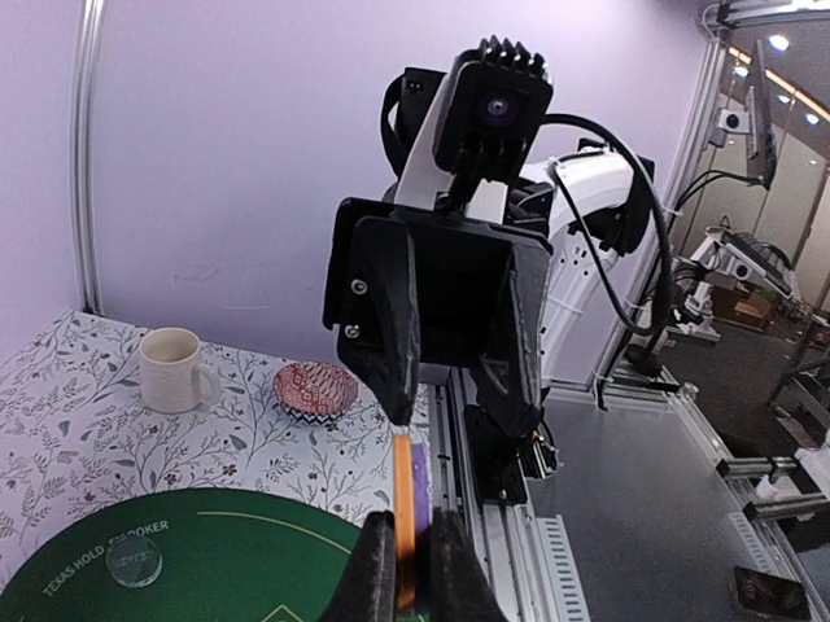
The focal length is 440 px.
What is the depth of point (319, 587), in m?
0.375
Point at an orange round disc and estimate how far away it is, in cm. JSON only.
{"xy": [405, 486], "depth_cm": 8.9}
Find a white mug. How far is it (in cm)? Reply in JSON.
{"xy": [177, 382], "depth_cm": 52.3}
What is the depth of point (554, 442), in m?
0.645
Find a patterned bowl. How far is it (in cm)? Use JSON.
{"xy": [315, 391], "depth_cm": 63.2}
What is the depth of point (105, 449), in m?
0.448
